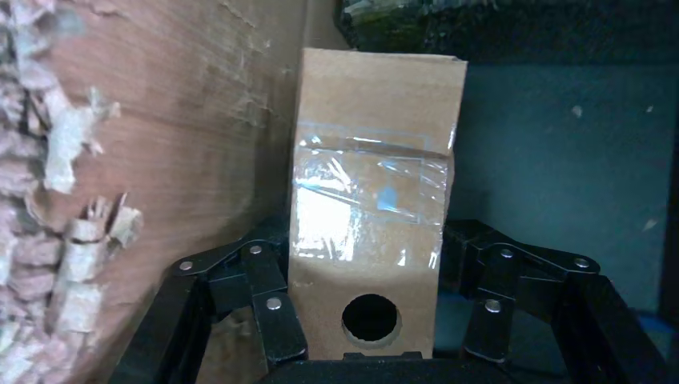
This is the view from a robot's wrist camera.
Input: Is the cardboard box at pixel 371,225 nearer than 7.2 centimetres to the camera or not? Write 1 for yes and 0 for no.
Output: 0
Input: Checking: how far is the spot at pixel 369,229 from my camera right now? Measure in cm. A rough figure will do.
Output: Approximately 12 centimetres.
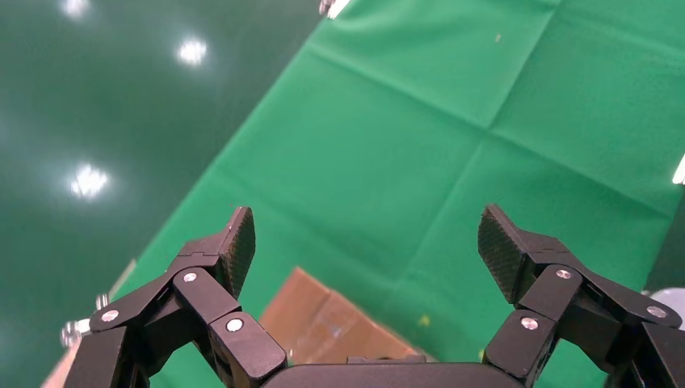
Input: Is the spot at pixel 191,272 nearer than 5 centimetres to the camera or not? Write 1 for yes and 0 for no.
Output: 0
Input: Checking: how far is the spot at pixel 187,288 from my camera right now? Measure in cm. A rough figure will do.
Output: Approximately 10 centimetres.
